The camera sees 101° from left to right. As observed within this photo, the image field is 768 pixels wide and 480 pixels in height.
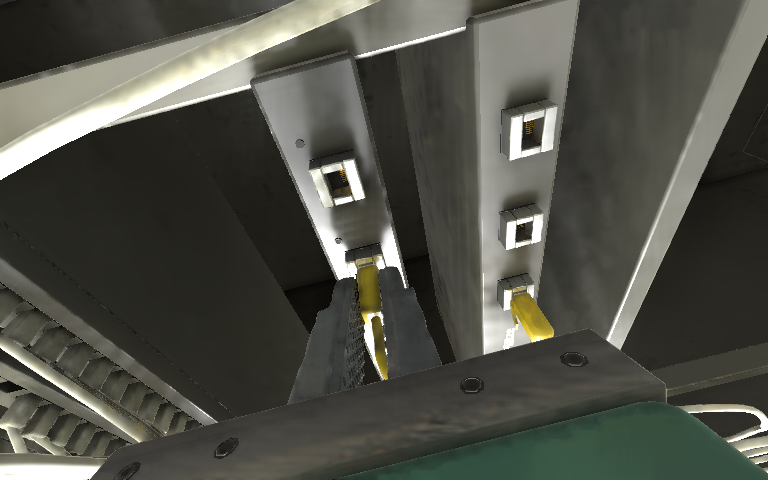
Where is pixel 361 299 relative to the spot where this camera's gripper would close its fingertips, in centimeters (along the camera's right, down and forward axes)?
(-0.4, 0.1, -1.8)

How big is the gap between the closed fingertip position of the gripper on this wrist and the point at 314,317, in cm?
65.4

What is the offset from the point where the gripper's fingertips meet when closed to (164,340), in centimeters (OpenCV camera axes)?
(-16.9, 5.1, 7.3)

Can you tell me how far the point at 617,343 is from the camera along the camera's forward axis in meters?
0.31

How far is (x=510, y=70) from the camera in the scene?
142mm

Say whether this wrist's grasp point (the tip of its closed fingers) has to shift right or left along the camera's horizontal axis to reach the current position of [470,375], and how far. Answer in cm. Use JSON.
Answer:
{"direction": "right", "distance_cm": 2.5}

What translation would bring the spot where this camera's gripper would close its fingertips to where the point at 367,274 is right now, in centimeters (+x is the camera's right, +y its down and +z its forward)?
(-0.2, -1.0, -0.5)

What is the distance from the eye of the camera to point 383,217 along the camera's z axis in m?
0.18

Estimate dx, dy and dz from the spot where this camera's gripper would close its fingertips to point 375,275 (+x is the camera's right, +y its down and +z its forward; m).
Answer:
(0.003, -0.010, -0.007)

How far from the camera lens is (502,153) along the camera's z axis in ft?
0.54

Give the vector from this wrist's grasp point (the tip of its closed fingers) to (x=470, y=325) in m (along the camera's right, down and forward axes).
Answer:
(0.091, 0.054, 0.128)

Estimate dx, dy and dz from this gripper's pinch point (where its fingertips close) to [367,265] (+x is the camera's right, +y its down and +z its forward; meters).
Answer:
(-0.002, -0.015, 0.002)

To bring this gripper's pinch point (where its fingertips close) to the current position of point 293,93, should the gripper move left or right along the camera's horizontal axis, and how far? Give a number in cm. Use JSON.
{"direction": "left", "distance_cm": 3.1}

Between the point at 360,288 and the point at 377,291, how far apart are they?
0.01m

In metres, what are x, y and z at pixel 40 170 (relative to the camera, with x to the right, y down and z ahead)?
(-0.209, -0.042, 0.195)

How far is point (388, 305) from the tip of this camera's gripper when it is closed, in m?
0.05

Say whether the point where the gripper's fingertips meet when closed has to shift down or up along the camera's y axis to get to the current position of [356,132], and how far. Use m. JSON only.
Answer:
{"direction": "up", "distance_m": 0.080}

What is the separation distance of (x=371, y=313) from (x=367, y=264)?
3.4cm

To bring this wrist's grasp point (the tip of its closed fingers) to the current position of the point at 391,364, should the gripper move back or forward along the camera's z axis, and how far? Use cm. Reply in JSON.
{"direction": "back", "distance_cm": 8.9}
